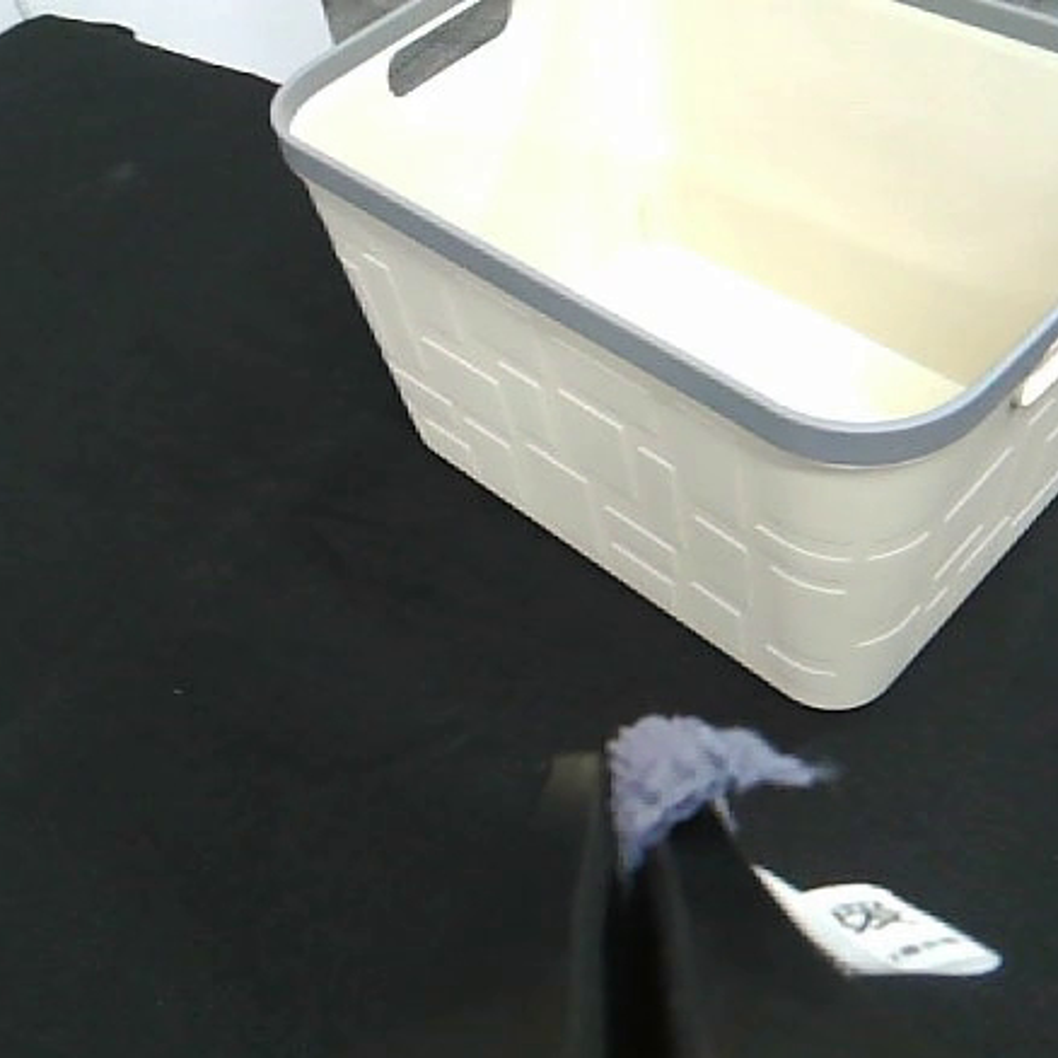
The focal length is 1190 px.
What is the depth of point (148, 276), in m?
0.793
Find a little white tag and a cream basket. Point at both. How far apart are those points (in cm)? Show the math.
Little white tag: pixel (878, 928), depth ≈ 48.2 cm
Cream basket: pixel (764, 484), depth ≈ 42.5 cm
Offset across the image ≈ 18.5 cm
Depth offset = 48.2 − 42.5 = 5.7 cm
Distance = √(offset across the image² + depth offset²) = √(18.5² + 5.7²) = 19.4 cm
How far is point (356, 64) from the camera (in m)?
0.566
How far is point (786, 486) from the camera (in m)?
0.417
